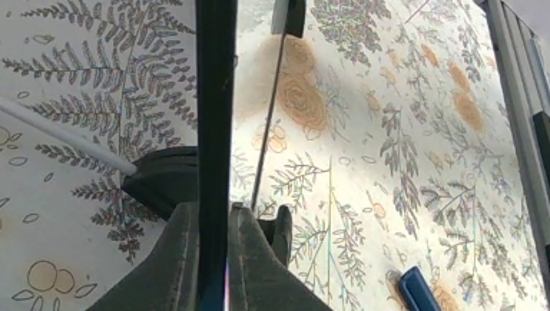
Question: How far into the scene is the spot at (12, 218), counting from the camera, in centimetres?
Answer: around 20.5 cm

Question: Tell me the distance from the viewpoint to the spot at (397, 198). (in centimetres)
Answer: around 39.1 cm

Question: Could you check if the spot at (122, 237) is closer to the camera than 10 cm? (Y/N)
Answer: N

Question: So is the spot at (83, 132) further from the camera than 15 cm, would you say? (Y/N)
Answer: Y

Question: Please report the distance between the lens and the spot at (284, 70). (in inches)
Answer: around 14.9 in

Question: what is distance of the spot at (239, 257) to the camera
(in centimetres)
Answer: around 10.6 cm

